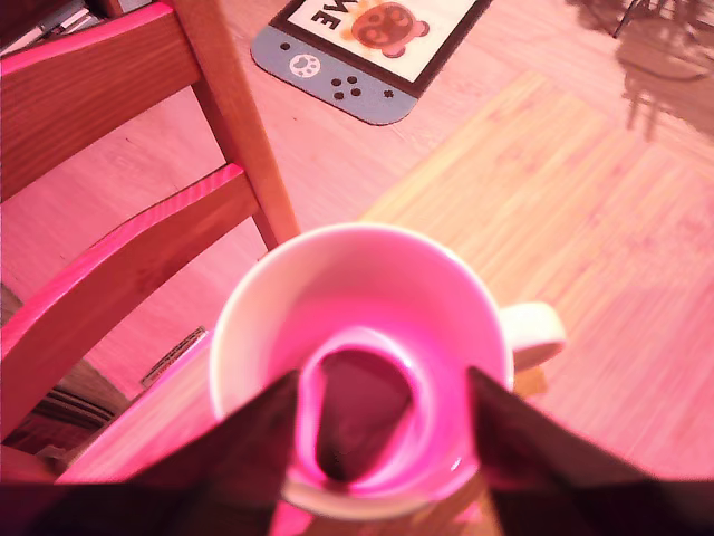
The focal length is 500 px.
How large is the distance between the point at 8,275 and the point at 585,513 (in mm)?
1219

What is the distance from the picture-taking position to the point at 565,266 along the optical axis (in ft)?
0.775

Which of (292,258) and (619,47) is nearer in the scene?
(292,258)

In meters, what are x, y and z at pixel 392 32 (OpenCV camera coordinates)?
(0.080, -0.613, 1.294)

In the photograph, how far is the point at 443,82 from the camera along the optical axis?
1244 mm

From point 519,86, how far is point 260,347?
0.708 ft

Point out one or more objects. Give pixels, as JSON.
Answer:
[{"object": "dark capsule", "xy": [354, 412]}]

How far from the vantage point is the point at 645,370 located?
0.216 meters

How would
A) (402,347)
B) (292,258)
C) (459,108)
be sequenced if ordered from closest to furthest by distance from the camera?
(292,258) < (402,347) < (459,108)

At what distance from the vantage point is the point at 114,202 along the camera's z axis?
1.104 meters

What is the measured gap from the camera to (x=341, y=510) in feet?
0.388

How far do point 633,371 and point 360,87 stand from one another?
1123 mm

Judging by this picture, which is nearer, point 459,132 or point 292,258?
point 292,258

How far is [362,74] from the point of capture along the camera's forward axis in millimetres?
1235

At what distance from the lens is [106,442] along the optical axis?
0.198 metres

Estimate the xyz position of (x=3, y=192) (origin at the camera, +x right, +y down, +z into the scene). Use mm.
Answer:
(-192, -43, 272)

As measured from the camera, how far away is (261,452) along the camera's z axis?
9.7 centimetres

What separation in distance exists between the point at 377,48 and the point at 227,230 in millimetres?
1016
